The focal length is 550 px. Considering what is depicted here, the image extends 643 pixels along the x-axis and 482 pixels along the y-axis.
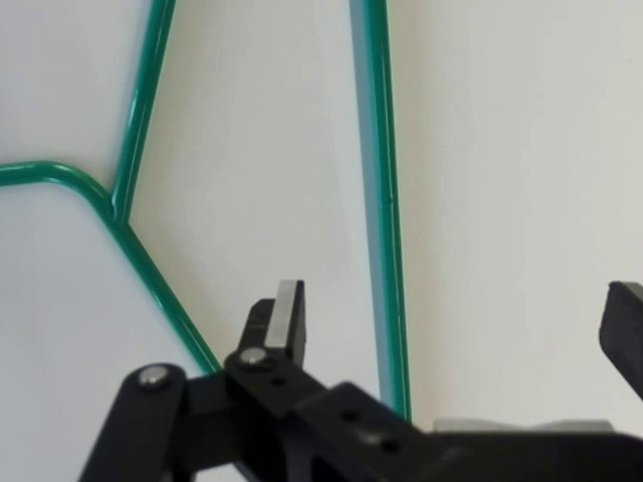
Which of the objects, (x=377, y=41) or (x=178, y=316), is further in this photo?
(x=178, y=316)

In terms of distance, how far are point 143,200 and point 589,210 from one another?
19.5 centimetres

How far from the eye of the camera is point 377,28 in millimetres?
212

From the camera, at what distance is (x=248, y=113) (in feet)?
0.751

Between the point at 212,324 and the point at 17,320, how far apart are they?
0.090 metres

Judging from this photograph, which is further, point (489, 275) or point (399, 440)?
point (489, 275)

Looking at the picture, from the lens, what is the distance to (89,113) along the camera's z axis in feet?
0.759

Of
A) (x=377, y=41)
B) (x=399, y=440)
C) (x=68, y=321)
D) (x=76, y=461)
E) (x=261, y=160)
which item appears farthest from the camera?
(x=76, y=461)

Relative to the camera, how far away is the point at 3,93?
230 millimetres

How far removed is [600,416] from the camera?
264 mm

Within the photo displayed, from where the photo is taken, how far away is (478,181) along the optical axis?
0.234 metres

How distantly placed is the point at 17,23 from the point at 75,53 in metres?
0.025

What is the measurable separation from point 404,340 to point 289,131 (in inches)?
4.20

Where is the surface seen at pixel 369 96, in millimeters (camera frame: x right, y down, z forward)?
(20, -59, 221)

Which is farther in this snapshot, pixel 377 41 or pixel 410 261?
pixel 410 261

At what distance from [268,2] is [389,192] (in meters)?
0.090

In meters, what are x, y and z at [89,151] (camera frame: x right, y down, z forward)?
(-0.098, -0.038, 0.236)

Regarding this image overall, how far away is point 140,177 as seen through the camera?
0.781 ft

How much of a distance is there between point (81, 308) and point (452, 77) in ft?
0.636

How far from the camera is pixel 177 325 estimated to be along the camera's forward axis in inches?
9.92

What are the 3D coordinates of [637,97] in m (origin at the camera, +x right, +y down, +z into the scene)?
(0.131, -0.060, 0.221)

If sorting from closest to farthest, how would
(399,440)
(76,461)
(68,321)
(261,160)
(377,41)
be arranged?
(399,440) → (377,41) → (261,160) → (68,321) → (76,461)

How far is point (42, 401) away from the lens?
0.272 m
